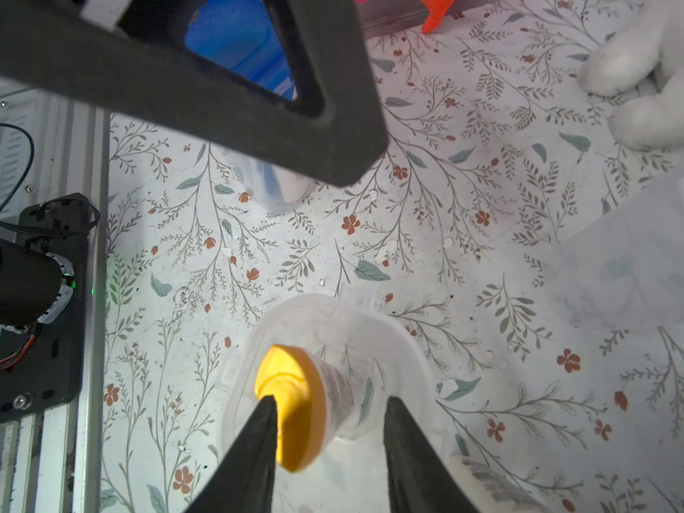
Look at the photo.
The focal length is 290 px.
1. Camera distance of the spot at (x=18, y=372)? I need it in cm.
23.9 cm.
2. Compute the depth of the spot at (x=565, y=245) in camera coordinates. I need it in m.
0.271 m.
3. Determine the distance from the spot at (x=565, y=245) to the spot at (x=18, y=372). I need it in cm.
49.9 cm.
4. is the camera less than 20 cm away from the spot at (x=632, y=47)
Nope.
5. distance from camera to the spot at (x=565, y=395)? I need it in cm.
23.1 cm.
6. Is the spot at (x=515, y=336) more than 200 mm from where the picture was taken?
Yep.
